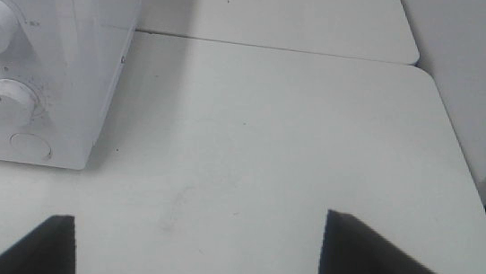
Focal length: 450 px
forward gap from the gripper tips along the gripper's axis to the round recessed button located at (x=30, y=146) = 276 millimetres
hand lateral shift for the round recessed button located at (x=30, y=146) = left: 146 millimetres
